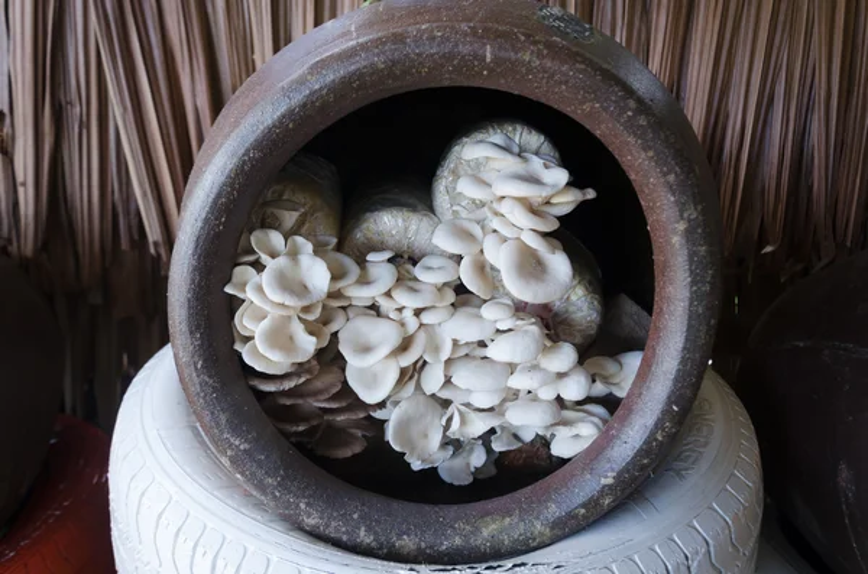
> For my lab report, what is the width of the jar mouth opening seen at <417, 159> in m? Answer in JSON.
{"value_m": 0.397}
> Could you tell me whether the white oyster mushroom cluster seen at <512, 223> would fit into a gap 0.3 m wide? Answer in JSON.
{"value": true}
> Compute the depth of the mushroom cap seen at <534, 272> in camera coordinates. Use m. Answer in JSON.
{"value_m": 0.931}
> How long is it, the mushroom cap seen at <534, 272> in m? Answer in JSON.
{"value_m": 0.059}
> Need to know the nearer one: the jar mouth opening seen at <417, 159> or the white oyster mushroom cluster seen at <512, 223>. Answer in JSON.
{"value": "white oyster mushroom cluster"}
